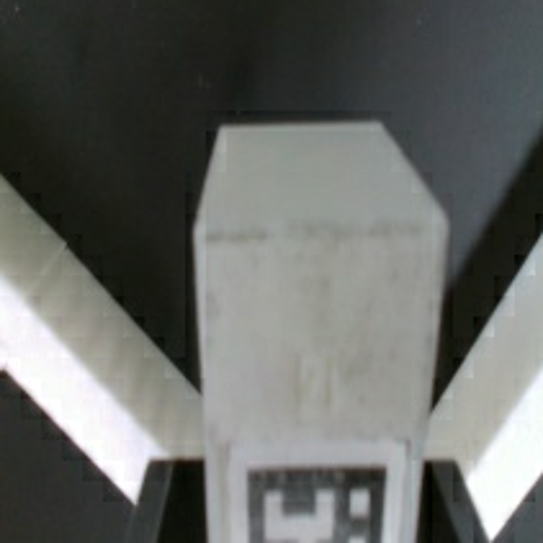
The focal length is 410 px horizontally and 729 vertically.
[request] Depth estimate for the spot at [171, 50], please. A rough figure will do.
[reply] It's 0.15 m away.
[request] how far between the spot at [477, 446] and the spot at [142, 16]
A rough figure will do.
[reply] 0.15 m or so.
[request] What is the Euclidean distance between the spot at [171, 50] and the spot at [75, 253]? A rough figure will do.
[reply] About 0.06 m apart.
